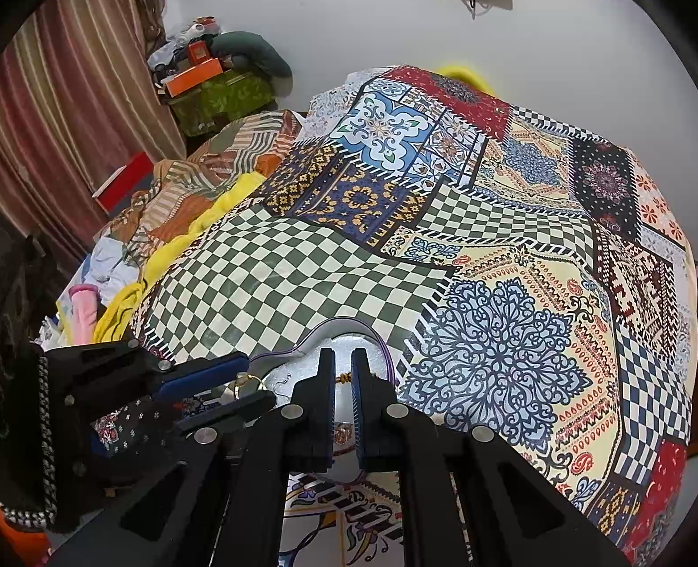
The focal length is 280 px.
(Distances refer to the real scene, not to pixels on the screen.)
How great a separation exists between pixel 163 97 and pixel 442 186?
5.204 ft

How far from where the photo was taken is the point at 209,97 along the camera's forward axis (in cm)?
96.4

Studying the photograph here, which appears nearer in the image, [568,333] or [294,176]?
[568,333]

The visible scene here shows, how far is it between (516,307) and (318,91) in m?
1.485

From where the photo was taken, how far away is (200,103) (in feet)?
3.269

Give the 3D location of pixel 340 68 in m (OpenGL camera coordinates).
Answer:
(-0.029, 1.045, -1.040)

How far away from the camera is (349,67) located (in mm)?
1017

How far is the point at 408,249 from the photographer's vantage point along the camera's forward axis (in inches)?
10.24

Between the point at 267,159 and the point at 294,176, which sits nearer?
the point at 294,176

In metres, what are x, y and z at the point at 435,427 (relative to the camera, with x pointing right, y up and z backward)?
(0.027, -0.044, -0.073)

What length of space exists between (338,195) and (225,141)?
0.755 metres

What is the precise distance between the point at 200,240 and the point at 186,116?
135.4 centimetres

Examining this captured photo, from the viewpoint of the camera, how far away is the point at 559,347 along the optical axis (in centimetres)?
14.7

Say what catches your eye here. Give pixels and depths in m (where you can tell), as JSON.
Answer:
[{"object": "green bag", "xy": [222, 98], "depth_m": 1.018}, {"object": "bracelet", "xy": [344, 377]}]

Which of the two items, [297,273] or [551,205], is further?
[551,205]

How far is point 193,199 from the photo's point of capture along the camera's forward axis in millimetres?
607

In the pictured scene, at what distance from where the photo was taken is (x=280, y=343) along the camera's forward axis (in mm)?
200

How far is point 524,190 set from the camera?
1.036 feet
